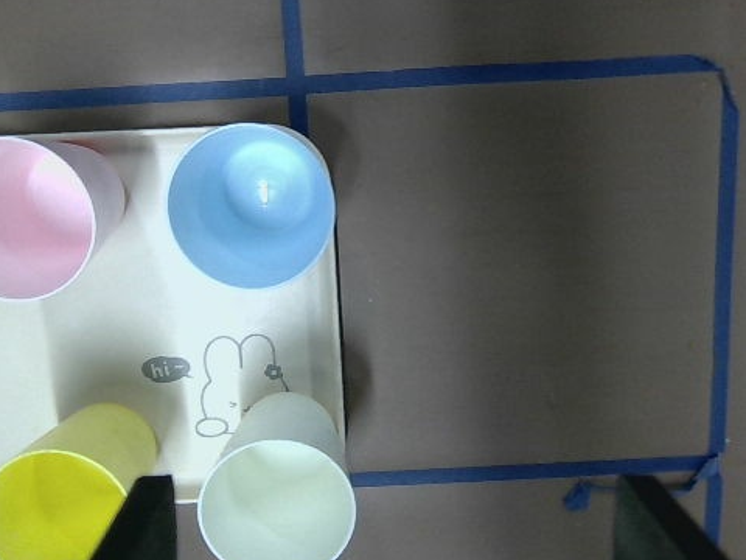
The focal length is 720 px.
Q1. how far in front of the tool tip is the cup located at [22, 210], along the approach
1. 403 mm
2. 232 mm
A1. 2.

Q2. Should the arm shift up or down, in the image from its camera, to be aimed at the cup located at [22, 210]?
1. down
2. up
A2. 2.

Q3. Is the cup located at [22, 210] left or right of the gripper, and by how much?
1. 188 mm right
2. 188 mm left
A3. 2.

